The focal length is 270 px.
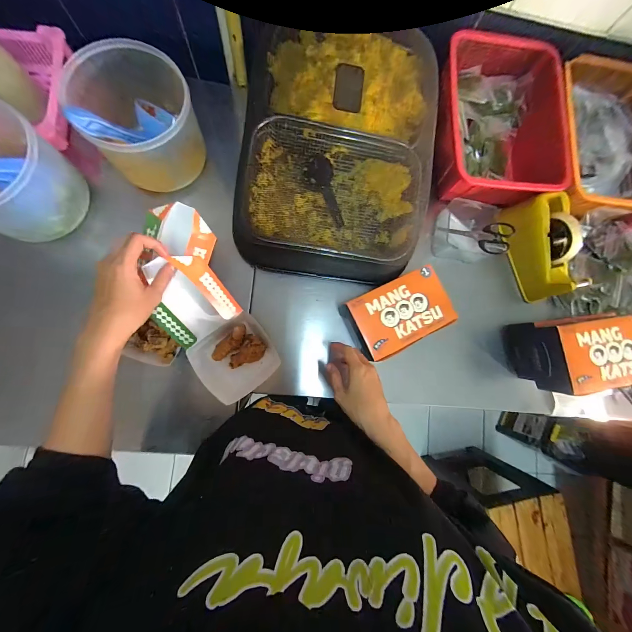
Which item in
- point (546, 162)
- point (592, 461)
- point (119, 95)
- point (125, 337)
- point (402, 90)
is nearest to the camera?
point (125, 337)

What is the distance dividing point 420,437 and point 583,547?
815mm

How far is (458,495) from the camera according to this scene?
33.3cm

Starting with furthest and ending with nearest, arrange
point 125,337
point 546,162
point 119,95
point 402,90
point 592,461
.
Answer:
point 592,461, point 546,162, point 402,90, point 119,95, point 125,337

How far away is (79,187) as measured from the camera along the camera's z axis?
44.4 cm

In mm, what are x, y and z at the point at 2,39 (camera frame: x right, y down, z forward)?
(-511, -451, 442)

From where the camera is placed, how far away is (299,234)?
0.488 m

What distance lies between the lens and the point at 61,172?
16.06 inches

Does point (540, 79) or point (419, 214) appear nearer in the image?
point (419, 214)

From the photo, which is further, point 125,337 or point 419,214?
point 419,214

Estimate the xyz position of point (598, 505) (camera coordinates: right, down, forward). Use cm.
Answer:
(122.9, 82.5, 118.2)

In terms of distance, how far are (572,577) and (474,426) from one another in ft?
2.114

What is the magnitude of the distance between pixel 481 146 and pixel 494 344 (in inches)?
16.73

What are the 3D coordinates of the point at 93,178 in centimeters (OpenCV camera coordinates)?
(-44.7, -27.7, 54.5)

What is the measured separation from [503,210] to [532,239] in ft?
0.291

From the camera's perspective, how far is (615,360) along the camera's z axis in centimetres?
43.8

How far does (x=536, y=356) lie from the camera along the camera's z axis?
48.7cm

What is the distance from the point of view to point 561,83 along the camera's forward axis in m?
0.529

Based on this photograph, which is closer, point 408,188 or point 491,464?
point 408,188

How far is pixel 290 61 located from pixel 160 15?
0.258 meters

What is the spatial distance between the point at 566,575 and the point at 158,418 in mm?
1428

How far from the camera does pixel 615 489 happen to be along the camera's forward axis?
3.639ft

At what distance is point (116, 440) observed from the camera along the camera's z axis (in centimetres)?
42.8
